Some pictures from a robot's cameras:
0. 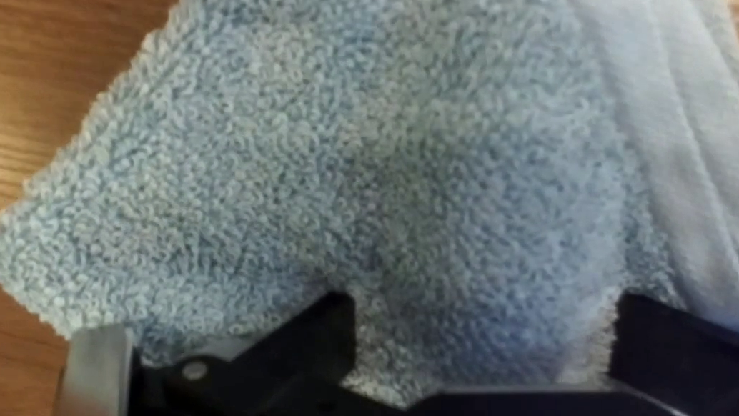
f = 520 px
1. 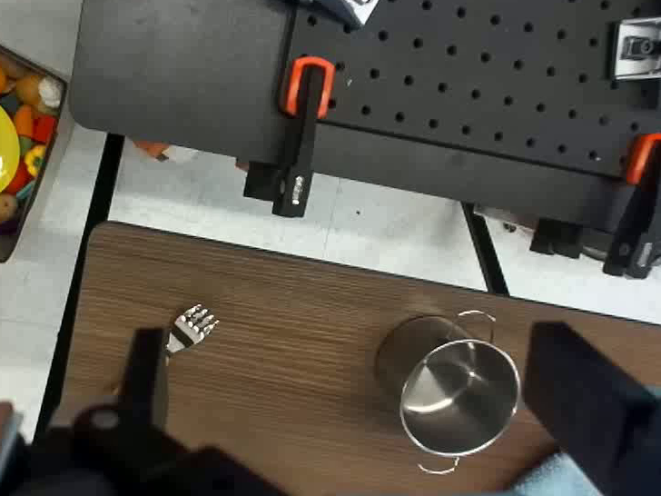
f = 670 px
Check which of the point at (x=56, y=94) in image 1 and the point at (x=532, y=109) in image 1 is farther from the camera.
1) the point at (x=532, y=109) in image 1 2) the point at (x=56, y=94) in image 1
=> 2
